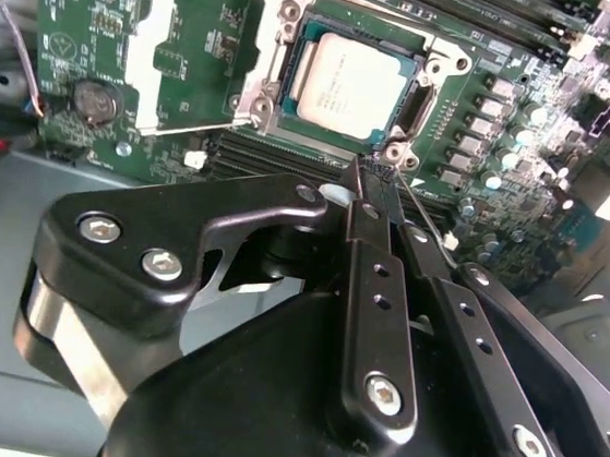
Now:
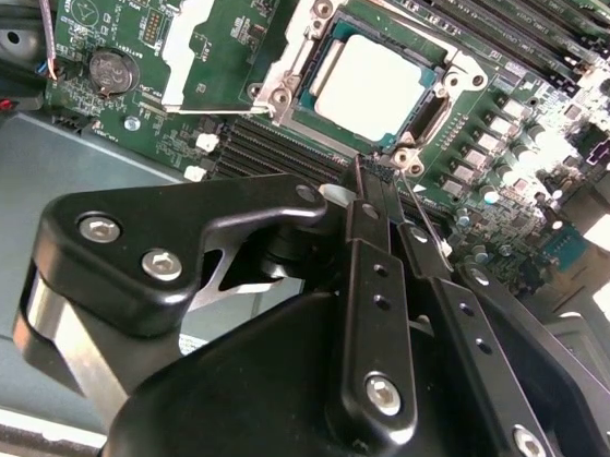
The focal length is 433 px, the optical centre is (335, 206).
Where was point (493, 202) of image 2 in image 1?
[497, 187]
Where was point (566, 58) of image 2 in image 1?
[552, 28]
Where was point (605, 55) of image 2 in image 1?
[591, 19]
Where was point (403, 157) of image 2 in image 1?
[395, 152]
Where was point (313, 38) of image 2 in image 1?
[286, 43]
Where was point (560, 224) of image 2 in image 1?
[571, 203]
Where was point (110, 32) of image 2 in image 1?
[90, 62]
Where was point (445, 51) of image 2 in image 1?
[423, 38]
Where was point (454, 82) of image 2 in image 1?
[436, 68]
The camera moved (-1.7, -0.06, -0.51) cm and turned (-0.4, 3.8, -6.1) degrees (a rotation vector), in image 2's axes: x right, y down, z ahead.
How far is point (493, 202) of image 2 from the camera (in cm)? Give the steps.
Match in image 1: (497, 187)
Lens distortion: small
Without the rotation = (497, 187) rotated by (0.4, -3.8, 6.1) degrees = (466, 200)
Disparity in x = 466 − 493 = -27 px
Pixels from centre = 466 − 335 = 131 px
Depth = (focal length × move right − pixels from centre × move ahead) ÷ disparity = (433 × (-1.7) − 131 × (-0.51)) ÷ (-27) = (-736.1 − (-66.81)) ÷ (-27) = -669.29 ÷ (-27) = 24.8 cm
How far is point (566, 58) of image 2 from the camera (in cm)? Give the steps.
Match in image 1: (552, 28)
Lens distortion: small
Without the rotation = (552, 28) rotated by (0.4, -3.8, 6.1) degrees = (535, 52)
Disparity in x = 535 − 566 = -31 px
Pixels from centre = 535 − 335 = 200 px
Depth = (focal length × move right − pixels from centre × move ahead) ÷ disparity = (433 × (-1.7) − 200 × (-0.51)) ÷ (-31) = (-736.1 − (-102)) ÷ (-31) = -634.1 ÷ (-31) = 20.5 cm
